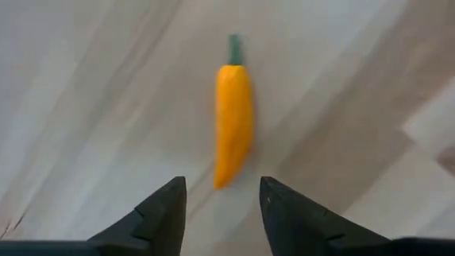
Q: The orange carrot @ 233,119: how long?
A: 0.063 metres
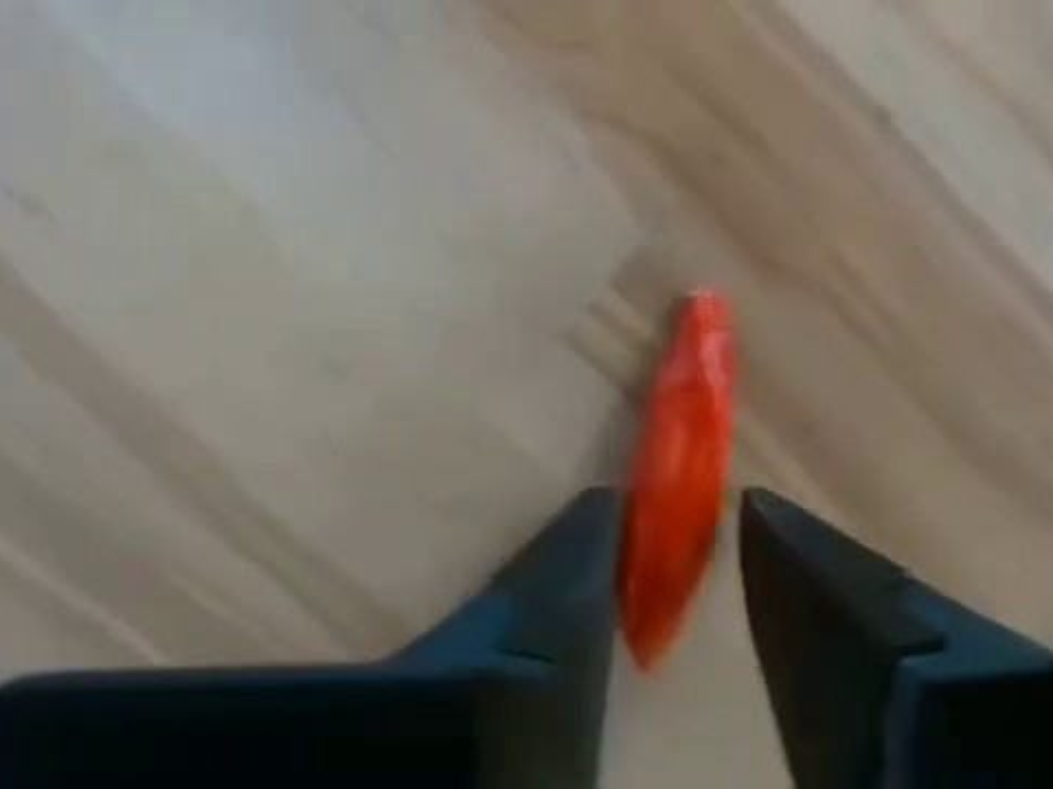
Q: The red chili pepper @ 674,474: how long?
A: 0.056 metres
